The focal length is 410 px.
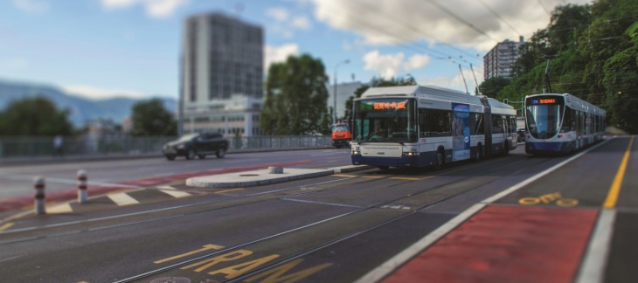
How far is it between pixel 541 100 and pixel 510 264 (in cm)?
1146

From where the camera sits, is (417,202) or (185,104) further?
(185,104)

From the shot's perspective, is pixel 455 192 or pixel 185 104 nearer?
pixel 455 192

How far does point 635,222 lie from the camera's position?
4.96 meters

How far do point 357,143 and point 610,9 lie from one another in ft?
26.1

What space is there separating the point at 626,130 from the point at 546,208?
4453 millimetres

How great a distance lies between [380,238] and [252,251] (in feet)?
6.43

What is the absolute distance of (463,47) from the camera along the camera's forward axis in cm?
1244

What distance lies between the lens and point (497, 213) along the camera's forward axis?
6.50m

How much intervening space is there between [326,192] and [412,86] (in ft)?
17.1

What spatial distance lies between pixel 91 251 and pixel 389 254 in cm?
511

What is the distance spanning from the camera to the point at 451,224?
6289 millimetres

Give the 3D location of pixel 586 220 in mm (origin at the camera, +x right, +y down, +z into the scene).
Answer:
(3537, 1044, 5398)

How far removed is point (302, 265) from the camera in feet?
17.5

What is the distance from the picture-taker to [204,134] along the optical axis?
1102 inches

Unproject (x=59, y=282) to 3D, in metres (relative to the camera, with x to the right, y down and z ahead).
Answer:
(-3.55, 1.93, 5.60)

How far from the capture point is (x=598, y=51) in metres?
8.14

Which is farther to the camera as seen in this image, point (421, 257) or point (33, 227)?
point (33, 227)

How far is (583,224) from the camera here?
528 cm

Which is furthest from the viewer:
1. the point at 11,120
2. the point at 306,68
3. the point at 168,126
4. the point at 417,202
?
the point at 168,126

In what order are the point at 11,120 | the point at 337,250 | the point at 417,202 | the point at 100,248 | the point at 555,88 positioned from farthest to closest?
1. the point at 555,88
2. the point at 417,202
3. the point at 100,248
4. the point at 337,250
5. the point at 11,120

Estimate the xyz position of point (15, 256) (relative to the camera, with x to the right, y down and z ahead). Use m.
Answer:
(-5.37, 2.03, 7.22)

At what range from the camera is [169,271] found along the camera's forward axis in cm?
571
